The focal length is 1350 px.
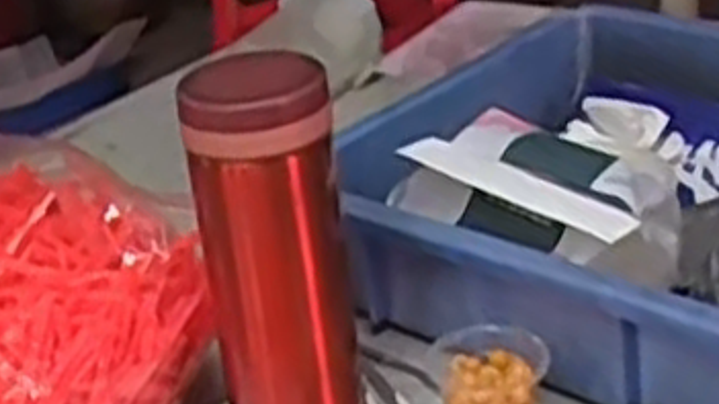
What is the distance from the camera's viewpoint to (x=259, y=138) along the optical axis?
1.686ft

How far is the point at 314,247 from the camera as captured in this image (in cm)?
55.3

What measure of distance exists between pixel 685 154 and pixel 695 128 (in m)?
0.017

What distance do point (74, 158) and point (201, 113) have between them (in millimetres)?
178

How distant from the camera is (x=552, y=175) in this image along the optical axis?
65.6 cm

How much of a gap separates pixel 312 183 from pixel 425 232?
10.7 cm

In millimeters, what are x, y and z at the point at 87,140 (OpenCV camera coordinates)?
(-193, -44, 948)

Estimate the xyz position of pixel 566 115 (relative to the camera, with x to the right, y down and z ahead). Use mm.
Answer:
(129, -54, 858)

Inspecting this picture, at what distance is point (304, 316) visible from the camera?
0.566 metres

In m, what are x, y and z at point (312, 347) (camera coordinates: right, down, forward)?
(-0.020, 0.062, 0.574)

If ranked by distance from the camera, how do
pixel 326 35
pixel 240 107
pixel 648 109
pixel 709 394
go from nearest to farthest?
pixel 240 107
pixel 709 394
pixel 648 109
pixel 326 35

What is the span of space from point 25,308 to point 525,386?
219mm

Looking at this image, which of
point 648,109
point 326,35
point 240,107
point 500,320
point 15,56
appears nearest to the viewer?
point 240,107

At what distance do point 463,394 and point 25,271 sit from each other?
7.97 inches

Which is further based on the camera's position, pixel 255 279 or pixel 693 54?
pixel 693 54

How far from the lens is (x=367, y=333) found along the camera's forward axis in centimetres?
70.3

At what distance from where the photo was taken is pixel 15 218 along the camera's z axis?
668mm

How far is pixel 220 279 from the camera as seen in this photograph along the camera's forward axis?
0.559m

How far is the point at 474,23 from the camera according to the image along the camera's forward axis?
231.9 cm

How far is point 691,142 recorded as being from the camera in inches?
33.32

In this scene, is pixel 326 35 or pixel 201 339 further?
pixel 326 35

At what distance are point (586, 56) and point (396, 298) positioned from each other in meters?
0.258

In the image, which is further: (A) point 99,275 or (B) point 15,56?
(B) point 15,56
